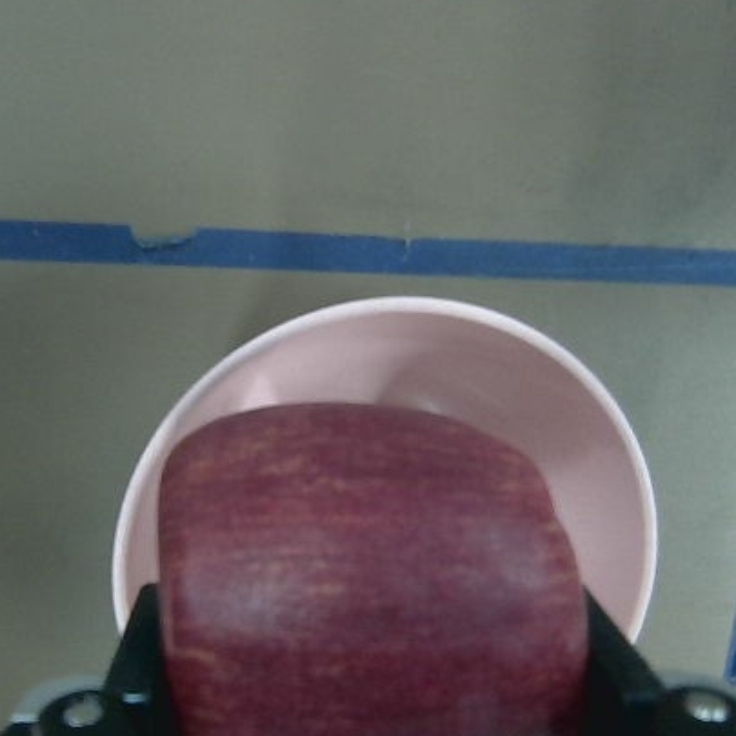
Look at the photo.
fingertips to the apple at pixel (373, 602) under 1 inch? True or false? False
